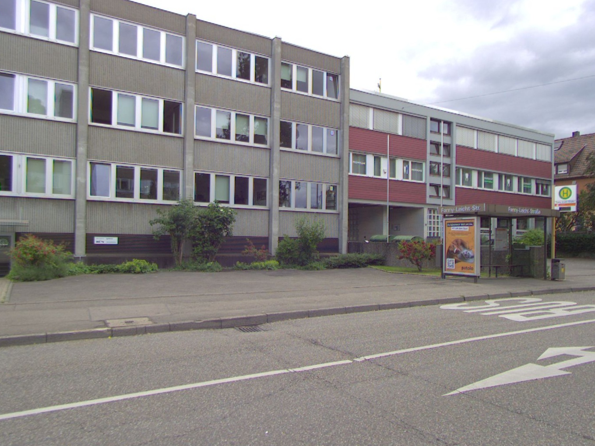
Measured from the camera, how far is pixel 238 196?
26.9 m

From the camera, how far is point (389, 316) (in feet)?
29.9

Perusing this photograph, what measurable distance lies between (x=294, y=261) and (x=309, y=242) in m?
1.32

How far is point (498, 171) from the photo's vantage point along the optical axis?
121 ft

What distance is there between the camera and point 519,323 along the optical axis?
27.2 ft

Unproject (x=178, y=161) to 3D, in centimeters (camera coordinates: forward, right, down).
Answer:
(2097, -589, -292)

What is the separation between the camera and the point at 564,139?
2167 inches

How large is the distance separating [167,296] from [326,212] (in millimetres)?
17096

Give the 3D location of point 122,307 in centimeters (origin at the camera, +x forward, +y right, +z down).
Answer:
(849, -356, 164)

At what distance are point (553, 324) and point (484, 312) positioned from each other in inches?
56.2

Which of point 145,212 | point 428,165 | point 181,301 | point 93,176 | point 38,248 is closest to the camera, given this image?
point 181,301

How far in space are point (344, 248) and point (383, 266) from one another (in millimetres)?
6051

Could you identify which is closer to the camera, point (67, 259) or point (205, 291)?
point (205, 291)

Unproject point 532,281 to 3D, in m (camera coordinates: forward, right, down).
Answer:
(14.97, 7.81, 1.88)

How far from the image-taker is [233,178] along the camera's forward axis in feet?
90.0

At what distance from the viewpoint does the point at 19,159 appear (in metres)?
17.2

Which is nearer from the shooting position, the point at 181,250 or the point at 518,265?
the point at 518,265

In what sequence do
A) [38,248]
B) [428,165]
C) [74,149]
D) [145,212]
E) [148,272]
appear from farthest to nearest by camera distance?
[428,165] > [145,212] > [74,149] > [148,272] > [38,248]

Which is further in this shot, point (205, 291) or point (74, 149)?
point (74, 149)

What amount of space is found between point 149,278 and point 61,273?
11.3 feet

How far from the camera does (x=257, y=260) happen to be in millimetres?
20479

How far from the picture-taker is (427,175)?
106ft

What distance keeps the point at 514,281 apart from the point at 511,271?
3.22m
